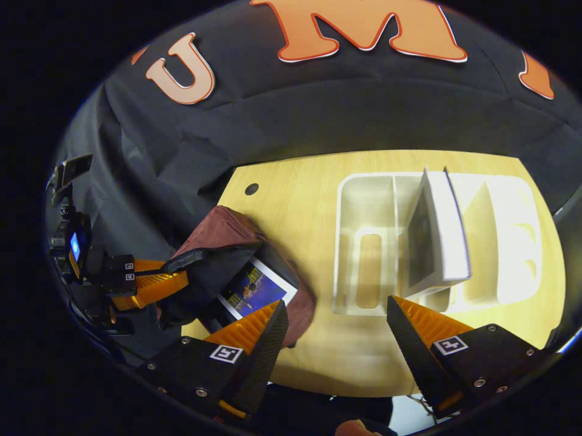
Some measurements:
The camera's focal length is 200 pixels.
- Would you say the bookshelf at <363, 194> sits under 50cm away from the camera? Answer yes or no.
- yes
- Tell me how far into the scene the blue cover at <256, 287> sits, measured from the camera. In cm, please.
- 40.6cm
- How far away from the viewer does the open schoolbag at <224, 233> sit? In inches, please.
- 17.7in
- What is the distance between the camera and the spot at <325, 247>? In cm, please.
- 43.7cm
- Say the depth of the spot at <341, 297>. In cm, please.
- 27.9cm
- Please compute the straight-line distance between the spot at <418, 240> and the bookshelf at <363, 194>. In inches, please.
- 5.0in
